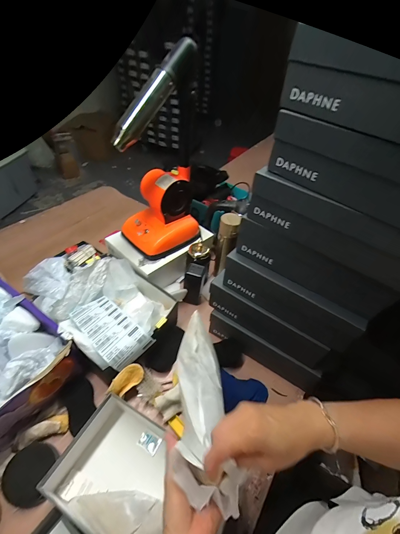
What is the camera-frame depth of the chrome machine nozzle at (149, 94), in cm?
57.5
